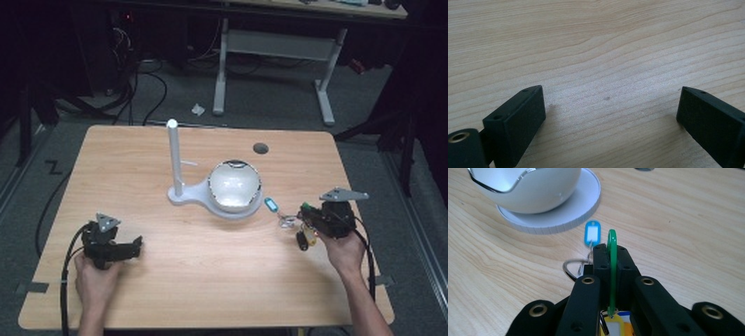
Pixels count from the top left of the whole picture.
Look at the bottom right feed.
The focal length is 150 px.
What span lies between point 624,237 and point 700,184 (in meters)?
0.20

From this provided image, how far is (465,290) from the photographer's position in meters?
0.17

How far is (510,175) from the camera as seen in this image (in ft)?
0.75

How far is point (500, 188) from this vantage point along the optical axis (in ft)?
0.70

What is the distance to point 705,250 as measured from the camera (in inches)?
8.06

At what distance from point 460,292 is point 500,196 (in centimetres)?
12.0

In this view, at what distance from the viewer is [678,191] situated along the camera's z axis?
10.63 inches

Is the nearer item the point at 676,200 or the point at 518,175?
the point at 518,175

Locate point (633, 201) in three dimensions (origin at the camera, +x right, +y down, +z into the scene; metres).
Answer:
(0.063, -0.085, 0.256)

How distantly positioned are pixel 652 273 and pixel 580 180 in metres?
0.19

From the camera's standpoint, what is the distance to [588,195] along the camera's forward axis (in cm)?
24.0

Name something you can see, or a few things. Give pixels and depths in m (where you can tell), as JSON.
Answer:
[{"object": "metal ring", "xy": [570, 268]}, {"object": "blue key tag", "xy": [592, 233], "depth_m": 0.204}, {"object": "yellow tag", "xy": [613, 326], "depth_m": 0.157}, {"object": "green key tag", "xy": [611, 243]}]

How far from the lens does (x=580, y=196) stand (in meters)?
0.24

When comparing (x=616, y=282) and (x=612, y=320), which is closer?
(x=616, y=282)

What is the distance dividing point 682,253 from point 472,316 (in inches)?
10.20

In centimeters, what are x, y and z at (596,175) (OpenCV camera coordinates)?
(0.0, -14.8, 29.3)

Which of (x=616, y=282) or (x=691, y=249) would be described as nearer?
(x=616, y=282)

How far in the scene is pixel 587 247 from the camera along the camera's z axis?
0.21 metres
